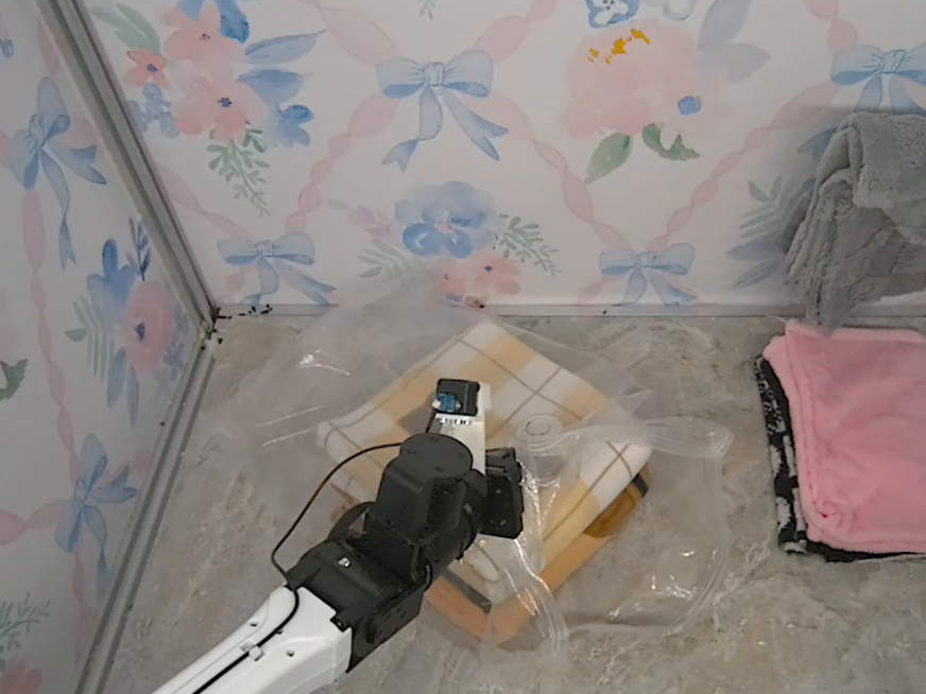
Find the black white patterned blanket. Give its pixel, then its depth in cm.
(774, 401), 108.5 cm
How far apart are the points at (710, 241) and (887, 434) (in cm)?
37.8
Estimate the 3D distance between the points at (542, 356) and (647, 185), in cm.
29.6
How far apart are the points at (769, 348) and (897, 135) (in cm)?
35.2
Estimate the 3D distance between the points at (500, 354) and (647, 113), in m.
0.365
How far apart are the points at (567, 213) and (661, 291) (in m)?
0.212
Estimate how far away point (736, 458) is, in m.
1.066
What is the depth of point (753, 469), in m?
1.058
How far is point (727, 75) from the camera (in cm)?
98.4
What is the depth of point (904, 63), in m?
0.970
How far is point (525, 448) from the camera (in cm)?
78.6
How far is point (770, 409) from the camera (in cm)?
109.3
